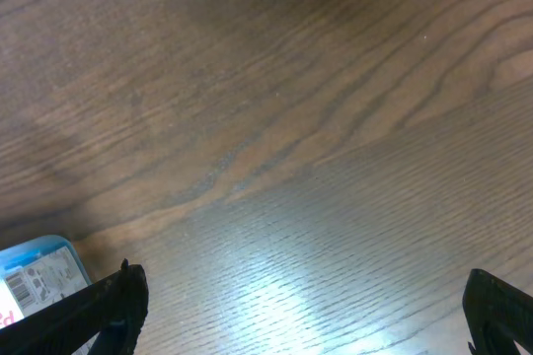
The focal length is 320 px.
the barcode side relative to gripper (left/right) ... Left.
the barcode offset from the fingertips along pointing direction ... 0.09 m.
